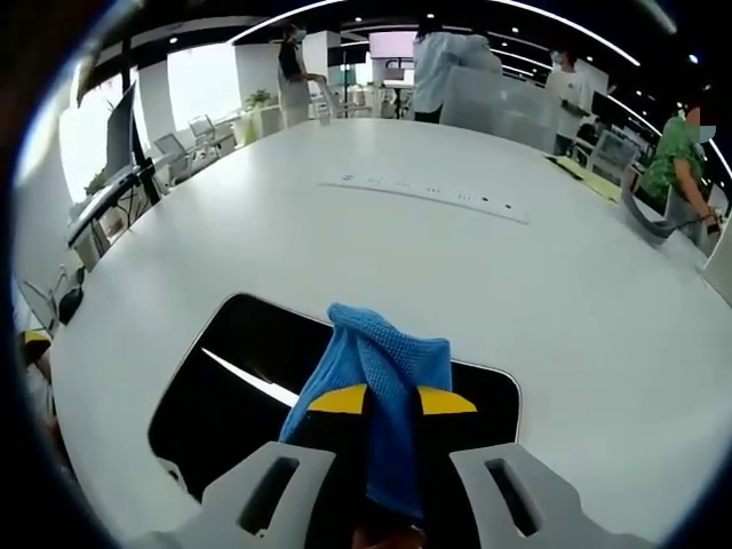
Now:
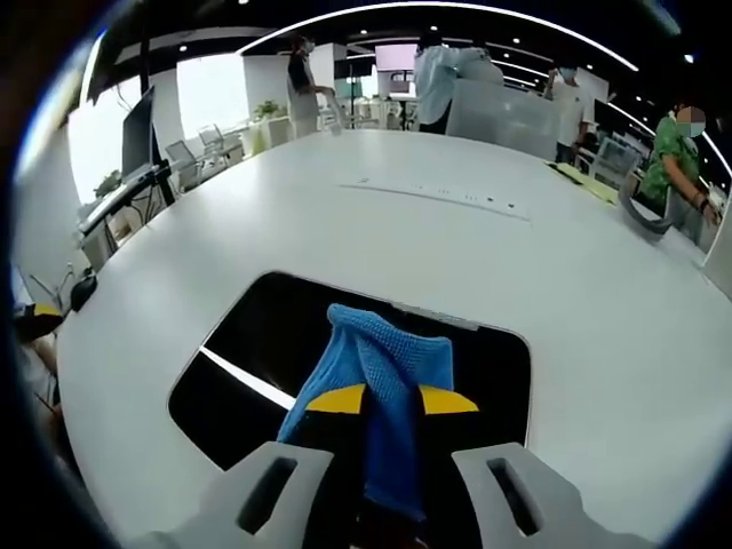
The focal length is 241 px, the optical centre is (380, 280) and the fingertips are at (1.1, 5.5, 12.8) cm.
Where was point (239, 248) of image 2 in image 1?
[225, 252]
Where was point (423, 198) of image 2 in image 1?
[414, 198]
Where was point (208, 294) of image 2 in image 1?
[193, 297]
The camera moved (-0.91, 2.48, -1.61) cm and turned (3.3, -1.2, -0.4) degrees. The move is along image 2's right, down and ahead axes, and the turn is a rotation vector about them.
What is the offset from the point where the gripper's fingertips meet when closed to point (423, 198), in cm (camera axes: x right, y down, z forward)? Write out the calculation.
Same point in image 1: (414, 198)
Lens distortion: too large to triangulate
Depth by eye ≈ 32.0 cm
Right of the camera ≈ 6.1 cm
Down from the camera ≈ -11.5 cm
Offset = (right, down, depth) − fingertips = (6.1, -11.5, 32.0) − (1.1, 5.5, 12.8) = (5.0, -17.0, 19.2) cm
Would closing now pinch that exact spot? no
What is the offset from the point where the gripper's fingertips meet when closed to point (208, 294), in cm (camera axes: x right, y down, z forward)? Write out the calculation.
Same point in image 1: (193, 297)
Lens distortion: too large to triangulate
Depth by eye ≈ 19.2 cm
Right of the camera ≈ -16.8 cm
Down from the camera ≈ 1.4 cm
Offset = (right, down, depth) − fingertips = (-16.8, 1.4, 19.2) − (1.1, 5.5, 12.8) = (-17.9, -4.1, 6.4) cm
Would closing now pinch that exact spot? no
